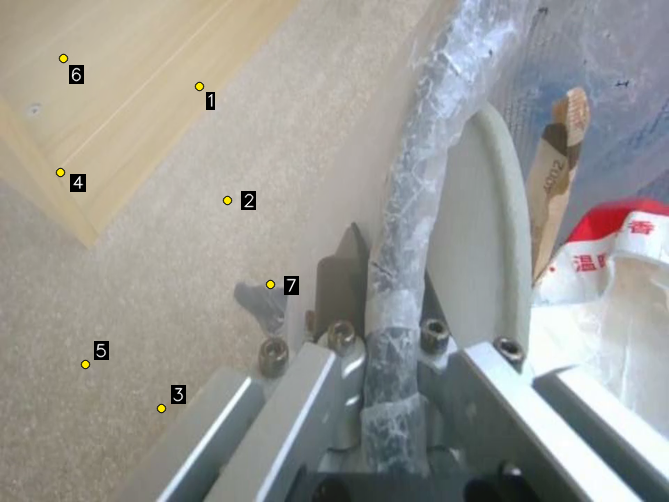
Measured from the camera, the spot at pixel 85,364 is 356mm away.
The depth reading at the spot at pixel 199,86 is 480mm.
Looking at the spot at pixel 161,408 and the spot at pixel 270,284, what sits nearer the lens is the spot at pixel 161,408.
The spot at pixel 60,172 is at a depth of 343mm.
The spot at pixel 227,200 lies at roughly 455mm from the camera.
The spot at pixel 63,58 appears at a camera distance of 393mm.
